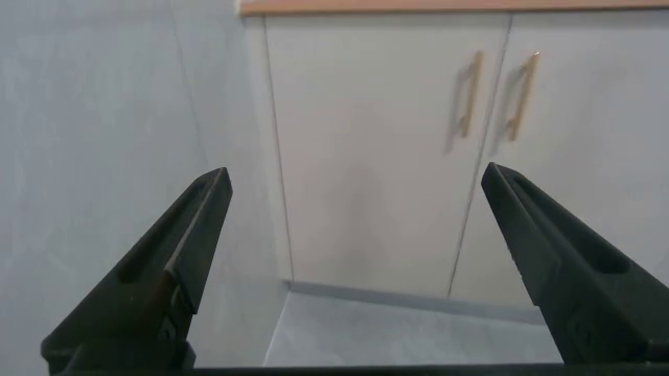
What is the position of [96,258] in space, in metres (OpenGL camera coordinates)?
(-0.226, -0.061, -0.322)

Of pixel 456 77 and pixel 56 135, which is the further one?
pixel 456 77

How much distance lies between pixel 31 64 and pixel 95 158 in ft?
0.290

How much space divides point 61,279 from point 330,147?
47.3cm

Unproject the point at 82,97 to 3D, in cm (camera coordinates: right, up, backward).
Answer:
(-21.9, 8.5, -29.3)

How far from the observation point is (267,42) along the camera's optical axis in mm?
585

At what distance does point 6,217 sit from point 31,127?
0.069 m

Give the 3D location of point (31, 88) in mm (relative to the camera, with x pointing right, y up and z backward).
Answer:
(-227, 81, -253)

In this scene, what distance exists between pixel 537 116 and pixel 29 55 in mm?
658

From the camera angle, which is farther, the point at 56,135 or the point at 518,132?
the point at 518,132

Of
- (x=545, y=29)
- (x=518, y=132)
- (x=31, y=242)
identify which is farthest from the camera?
(x=518, y=132)

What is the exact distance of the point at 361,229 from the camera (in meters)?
0.763

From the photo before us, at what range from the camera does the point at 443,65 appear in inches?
21.78

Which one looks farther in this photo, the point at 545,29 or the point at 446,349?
the point at 446,349

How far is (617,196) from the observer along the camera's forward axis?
625 mm

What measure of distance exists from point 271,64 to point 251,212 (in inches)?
11.25

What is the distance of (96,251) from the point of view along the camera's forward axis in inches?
12.67

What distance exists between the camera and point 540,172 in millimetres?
625

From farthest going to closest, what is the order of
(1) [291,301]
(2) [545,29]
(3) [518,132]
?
(1) [291,301]
(3) [518,132]
(2) [545,29]

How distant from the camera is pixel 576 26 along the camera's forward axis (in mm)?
492

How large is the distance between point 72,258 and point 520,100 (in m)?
0.631

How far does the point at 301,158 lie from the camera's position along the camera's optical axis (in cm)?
69.2

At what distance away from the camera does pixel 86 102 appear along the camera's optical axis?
29.7 centimetres
